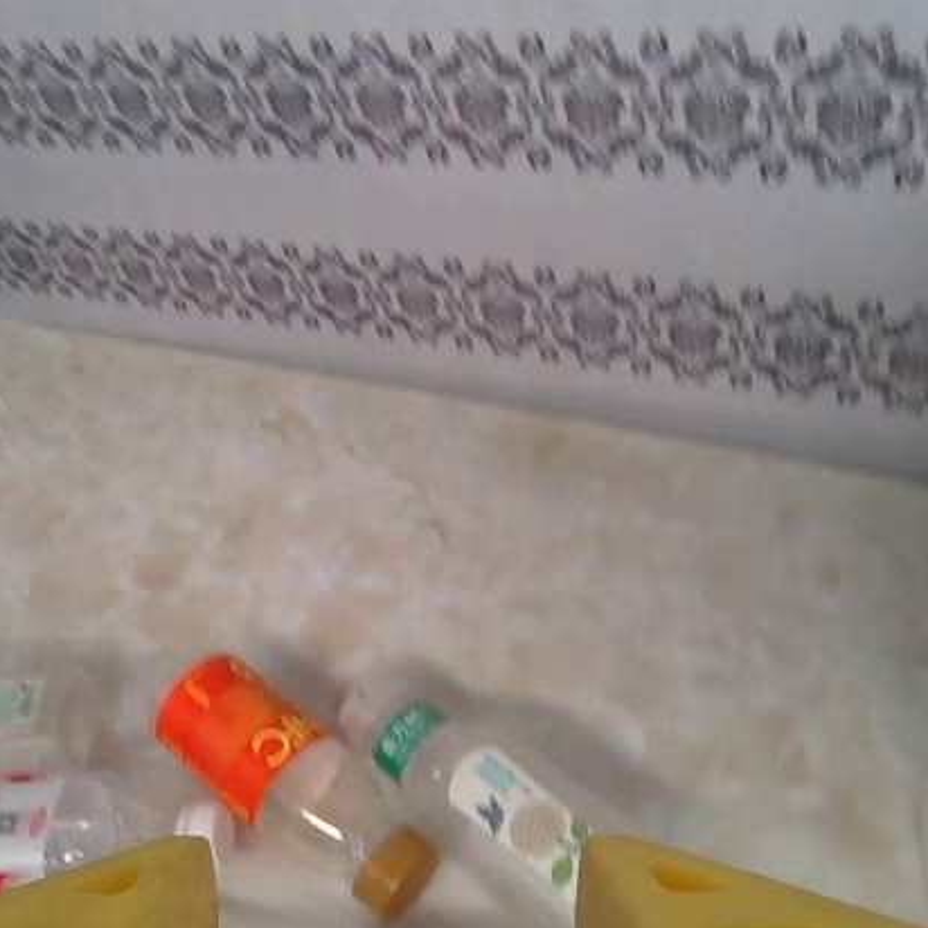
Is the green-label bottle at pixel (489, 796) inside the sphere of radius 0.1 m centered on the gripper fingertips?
No

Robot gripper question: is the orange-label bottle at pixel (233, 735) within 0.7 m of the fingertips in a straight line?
Yes

